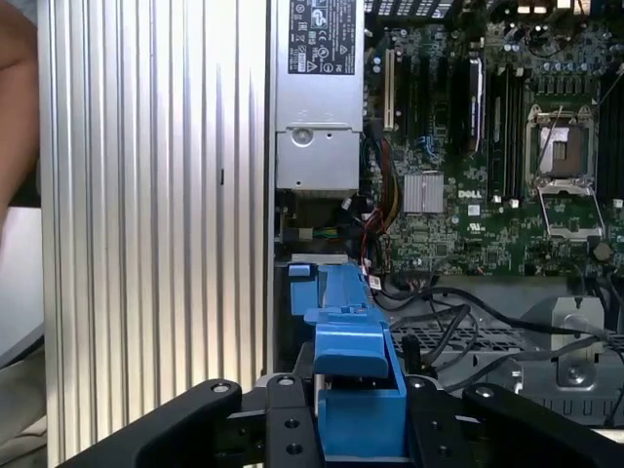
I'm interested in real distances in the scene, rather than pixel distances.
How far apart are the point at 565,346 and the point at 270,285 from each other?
25.6cm

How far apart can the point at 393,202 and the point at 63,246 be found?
0.39m

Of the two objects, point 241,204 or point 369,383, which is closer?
point 369,383

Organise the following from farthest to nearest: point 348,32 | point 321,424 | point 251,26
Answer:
point 251,26 → point 348,32 → point 321,424

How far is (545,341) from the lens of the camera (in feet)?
1.20

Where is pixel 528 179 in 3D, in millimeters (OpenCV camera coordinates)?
(245, -67, 431)

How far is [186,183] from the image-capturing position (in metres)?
0.46

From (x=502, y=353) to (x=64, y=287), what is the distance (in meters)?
0.49

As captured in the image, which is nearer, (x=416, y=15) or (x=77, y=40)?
(x=416, y=15)

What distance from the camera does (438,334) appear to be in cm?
41.7

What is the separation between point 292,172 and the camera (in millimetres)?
290

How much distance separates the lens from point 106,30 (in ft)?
1.47

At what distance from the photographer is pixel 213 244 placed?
0.46 meters

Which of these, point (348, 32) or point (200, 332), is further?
point (200, 332)

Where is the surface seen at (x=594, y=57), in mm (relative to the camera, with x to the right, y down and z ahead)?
(316, -203, 426)

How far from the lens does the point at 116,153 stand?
0.45 meters

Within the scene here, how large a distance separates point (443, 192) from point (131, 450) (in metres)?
0.40

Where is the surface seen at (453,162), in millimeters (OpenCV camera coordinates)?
(160, -86, 431)

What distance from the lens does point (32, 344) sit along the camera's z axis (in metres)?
0.50

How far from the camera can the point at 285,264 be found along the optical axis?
30.8cm

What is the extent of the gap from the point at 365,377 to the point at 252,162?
0.38 m

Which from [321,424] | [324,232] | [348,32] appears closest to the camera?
[321,424]

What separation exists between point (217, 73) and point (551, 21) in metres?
0.38
